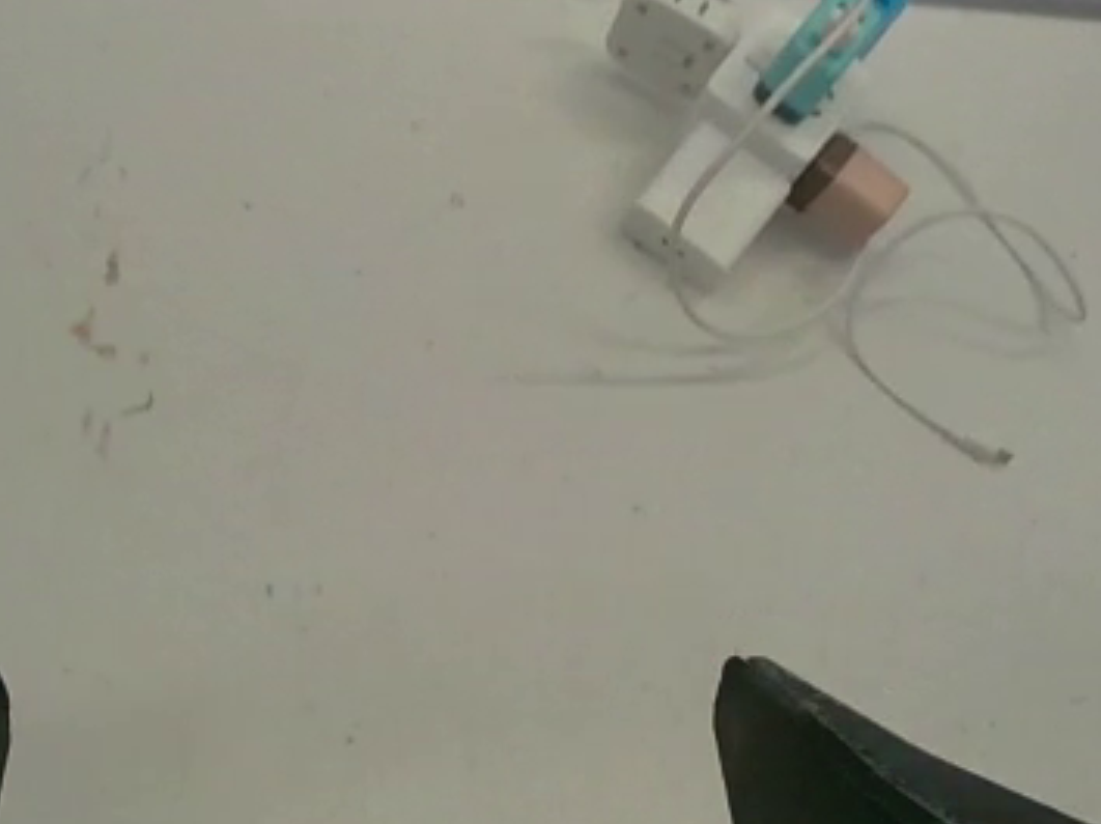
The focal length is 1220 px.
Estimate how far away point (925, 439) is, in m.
0.56
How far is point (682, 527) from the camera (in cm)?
50.8
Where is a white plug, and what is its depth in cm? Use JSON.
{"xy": [676, 26], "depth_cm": 56.1}
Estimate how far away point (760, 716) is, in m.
0.13
